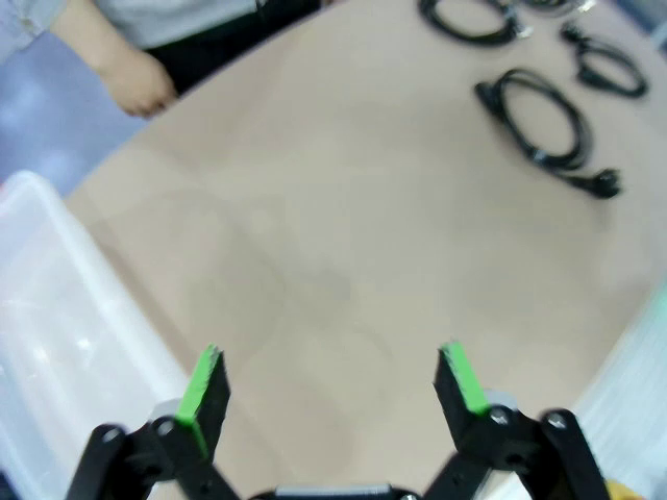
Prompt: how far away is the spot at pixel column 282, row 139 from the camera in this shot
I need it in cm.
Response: The spot at pixel column 282, row 139 sits about 42 centimetres away.

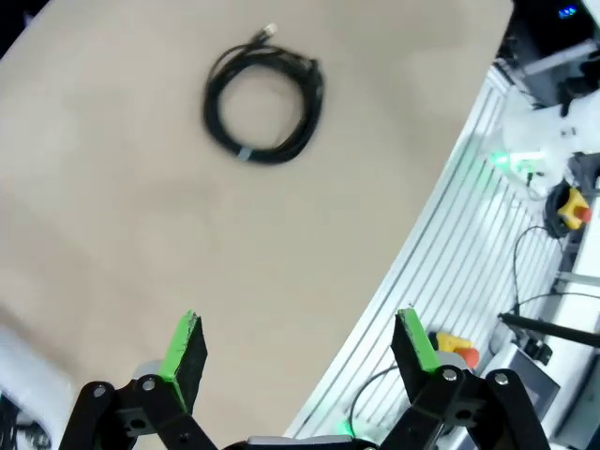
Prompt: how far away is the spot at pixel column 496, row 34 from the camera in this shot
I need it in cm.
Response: The spot at pixel column 496, row 34 sits about 48 centimetres away.

